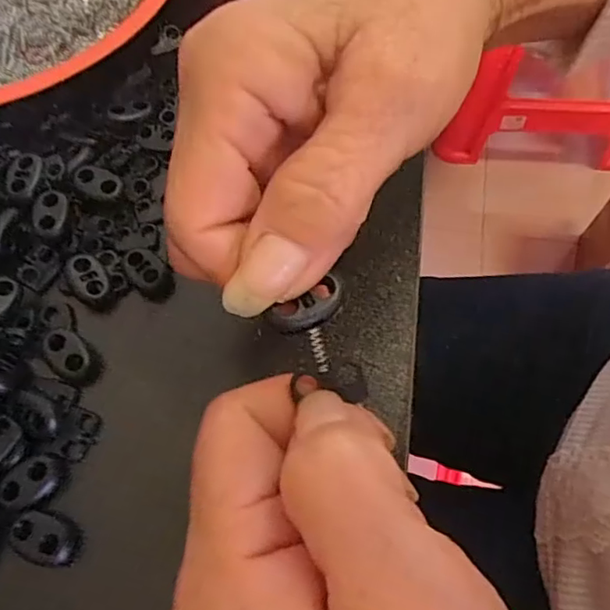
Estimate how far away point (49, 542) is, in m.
0.18
